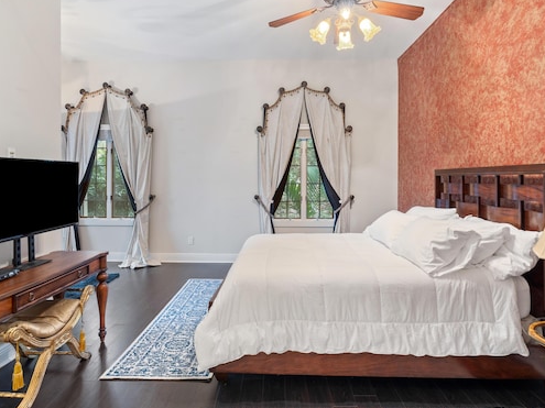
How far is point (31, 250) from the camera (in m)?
2.227
